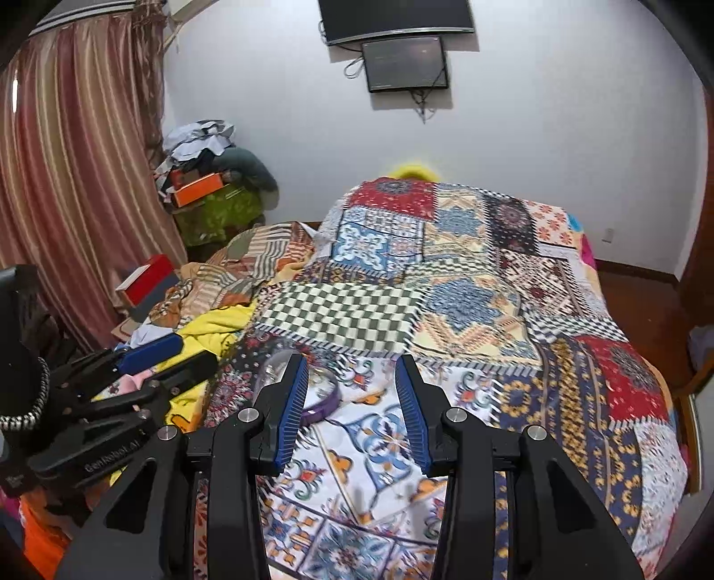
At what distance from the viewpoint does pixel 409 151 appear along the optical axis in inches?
50.38

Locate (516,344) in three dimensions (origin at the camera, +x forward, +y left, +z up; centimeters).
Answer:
(30.9, -22.1, -6.5)

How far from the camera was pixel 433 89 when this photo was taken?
1011 millimetres

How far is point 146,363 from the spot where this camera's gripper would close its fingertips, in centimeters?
13.9

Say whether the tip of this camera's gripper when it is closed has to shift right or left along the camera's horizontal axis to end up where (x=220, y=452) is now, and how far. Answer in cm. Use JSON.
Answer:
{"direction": "left", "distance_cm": 3.6}

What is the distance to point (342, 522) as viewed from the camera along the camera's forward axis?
0.187 m

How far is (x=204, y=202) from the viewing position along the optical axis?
4.313 feet

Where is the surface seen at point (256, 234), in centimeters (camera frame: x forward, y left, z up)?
(112.6, 39.6, 26.4)

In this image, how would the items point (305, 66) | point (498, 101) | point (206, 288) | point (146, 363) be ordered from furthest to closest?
point (305, 66)
point (498, 101)
point (206, 288)
point (146, 363)

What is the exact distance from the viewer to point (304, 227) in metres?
1.035

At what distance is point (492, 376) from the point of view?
273 mm

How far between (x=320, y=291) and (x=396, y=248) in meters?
0.279

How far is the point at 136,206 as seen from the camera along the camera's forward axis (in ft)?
4.196

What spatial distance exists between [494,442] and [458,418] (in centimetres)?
1.5

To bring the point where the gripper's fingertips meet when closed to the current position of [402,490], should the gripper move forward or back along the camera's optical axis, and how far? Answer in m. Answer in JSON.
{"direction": "forward", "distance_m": 0.080}

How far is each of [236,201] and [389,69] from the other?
3.707 feet

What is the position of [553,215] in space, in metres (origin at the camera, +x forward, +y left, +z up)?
(0.601, -0.585, 0.227)

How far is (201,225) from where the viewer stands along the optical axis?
143.1 cm

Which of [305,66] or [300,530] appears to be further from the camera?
[305,66]

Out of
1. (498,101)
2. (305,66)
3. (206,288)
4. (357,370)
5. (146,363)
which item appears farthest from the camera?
(305,66)

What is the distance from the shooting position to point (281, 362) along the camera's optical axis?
12.88 inches

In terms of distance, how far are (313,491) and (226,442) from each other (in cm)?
21.1

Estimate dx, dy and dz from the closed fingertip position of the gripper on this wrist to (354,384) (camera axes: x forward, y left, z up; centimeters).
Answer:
(19.4, -0.6, -7.2)

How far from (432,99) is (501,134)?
1.258 ft

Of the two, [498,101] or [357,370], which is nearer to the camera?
[357,370]

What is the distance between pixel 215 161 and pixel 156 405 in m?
1.565

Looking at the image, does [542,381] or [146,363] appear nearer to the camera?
[146,363]
